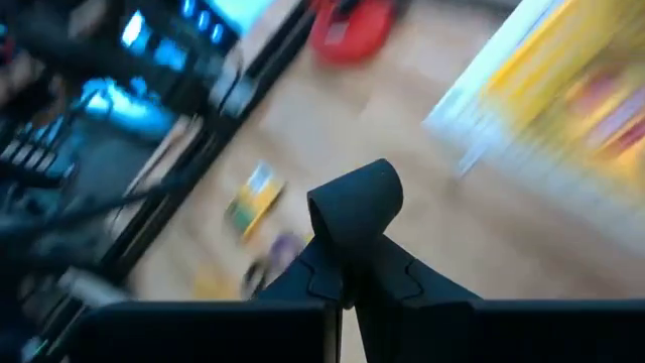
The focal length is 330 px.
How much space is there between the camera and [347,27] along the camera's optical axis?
0.533 m

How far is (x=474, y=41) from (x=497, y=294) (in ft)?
1.065

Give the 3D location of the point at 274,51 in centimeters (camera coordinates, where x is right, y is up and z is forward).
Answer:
(-8.9, 24.6, 63.2)

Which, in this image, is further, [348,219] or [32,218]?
[32,218]

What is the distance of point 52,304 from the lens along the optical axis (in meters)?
0.670

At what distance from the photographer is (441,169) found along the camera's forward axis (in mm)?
406

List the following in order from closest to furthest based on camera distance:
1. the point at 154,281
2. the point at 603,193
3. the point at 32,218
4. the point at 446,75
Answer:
the point at 603,193 → the point at 446,75 → the point at 32,218 → the point at 154,281

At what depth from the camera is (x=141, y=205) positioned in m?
0.664

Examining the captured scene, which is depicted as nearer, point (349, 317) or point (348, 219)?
point (348, 219)

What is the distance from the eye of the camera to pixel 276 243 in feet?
1.597

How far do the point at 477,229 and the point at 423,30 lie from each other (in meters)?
0.306

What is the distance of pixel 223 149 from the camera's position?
626mm

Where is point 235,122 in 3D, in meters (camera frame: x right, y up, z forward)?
(-0.159, 0.107, 0.614)

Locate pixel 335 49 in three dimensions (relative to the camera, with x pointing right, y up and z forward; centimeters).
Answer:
(2.3, 21.0, 53.1)

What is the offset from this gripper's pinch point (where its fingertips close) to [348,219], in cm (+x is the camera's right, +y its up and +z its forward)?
(-0.4, 0.8, -2.5)

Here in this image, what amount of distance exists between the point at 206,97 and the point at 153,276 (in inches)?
13.42

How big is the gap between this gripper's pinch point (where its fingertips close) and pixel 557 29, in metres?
0.210

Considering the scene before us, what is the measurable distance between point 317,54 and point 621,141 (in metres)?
0.440

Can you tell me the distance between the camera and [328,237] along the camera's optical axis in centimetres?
8.6

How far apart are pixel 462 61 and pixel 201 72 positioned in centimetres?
40.1

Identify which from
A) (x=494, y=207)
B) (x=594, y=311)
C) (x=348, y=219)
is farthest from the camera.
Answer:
(x=494, y=207)

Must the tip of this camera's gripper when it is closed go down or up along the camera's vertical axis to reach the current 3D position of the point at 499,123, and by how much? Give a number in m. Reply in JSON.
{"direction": "up", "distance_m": 0.062}

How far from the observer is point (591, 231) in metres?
0.313

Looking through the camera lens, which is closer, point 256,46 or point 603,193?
point 603,193

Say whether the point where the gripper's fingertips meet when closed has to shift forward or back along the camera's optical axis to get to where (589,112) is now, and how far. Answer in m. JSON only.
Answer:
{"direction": "forward", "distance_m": 0.107}

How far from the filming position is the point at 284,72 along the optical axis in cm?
61.4

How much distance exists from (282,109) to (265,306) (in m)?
0.569
